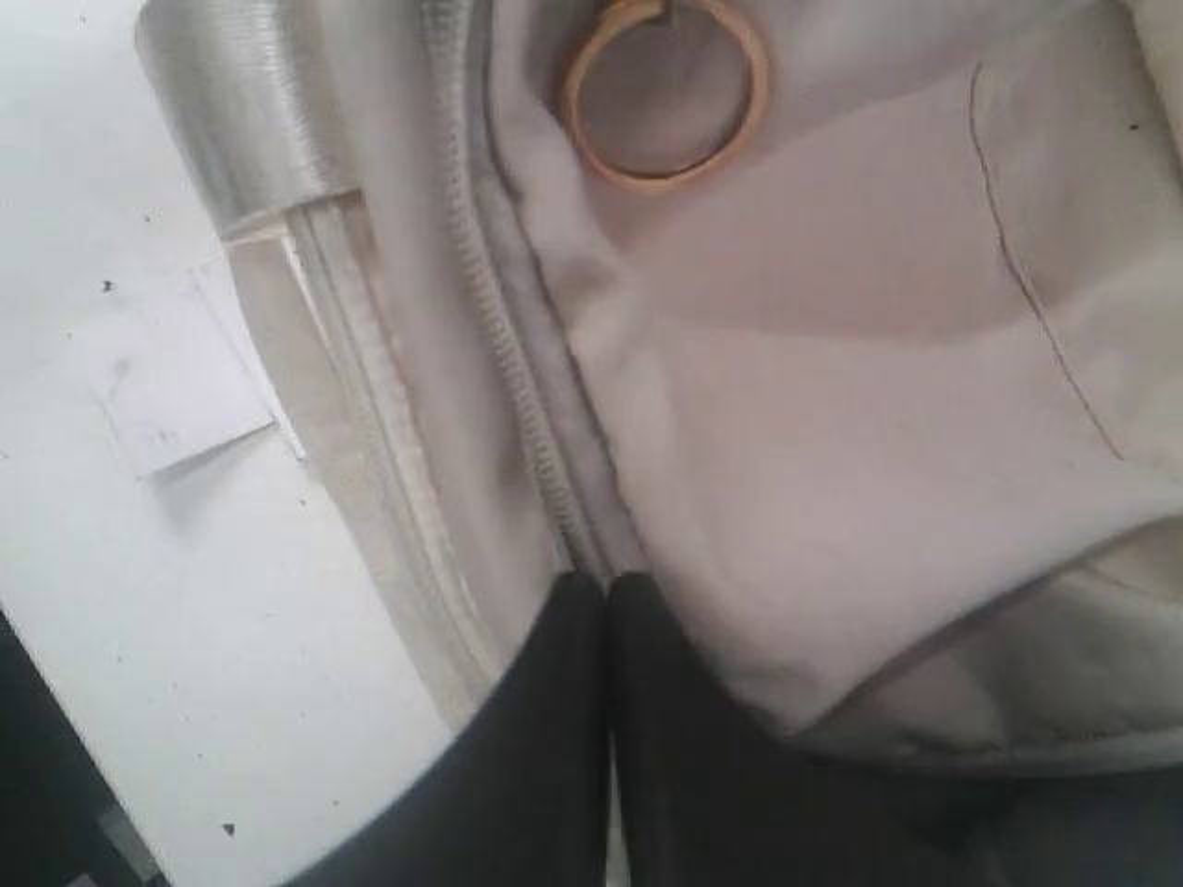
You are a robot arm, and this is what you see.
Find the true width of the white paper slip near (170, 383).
4.3 centimeters
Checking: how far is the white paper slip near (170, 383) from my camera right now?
28.5 centimeters
